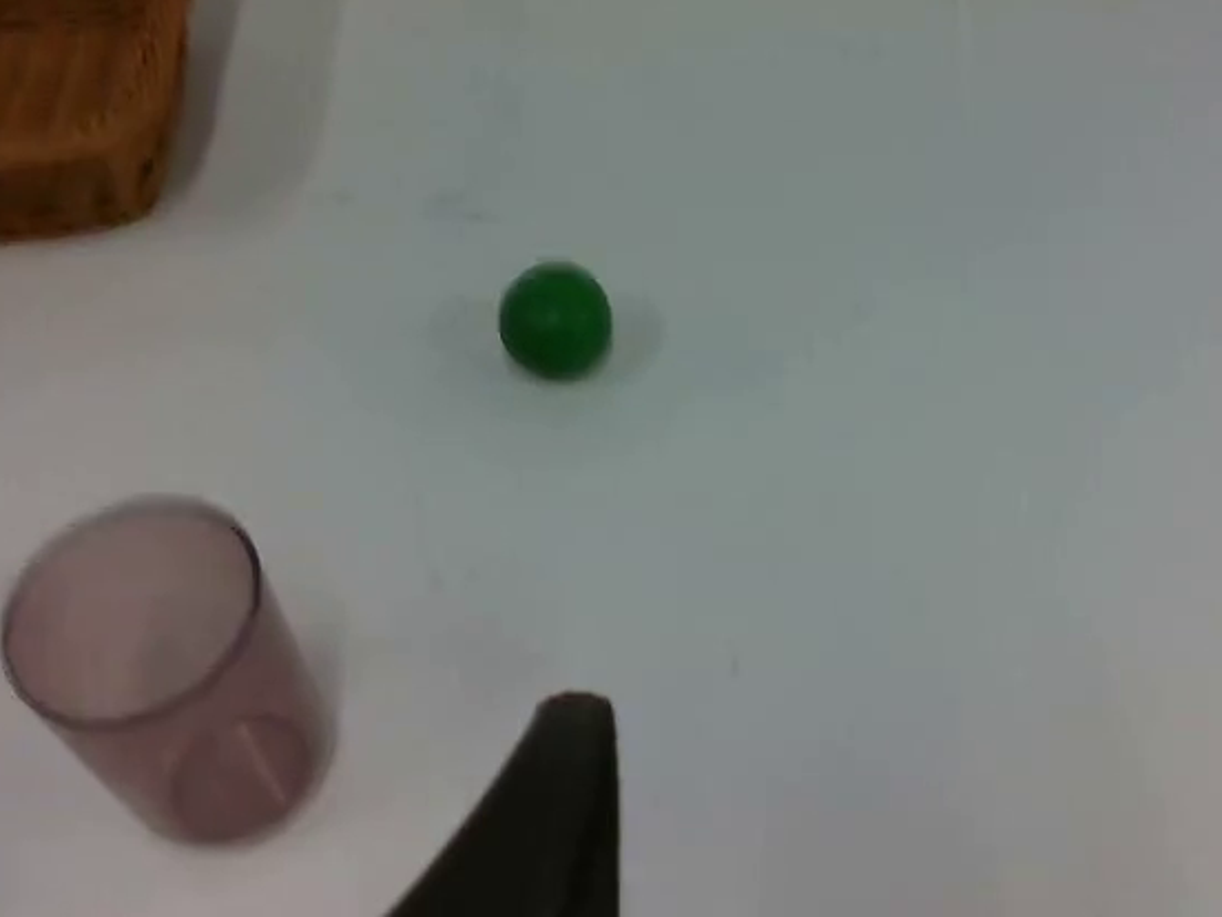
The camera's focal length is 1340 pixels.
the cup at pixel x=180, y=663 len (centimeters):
11
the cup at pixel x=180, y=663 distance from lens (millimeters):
423
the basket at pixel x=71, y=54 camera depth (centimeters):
69
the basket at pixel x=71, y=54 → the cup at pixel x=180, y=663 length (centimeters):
40
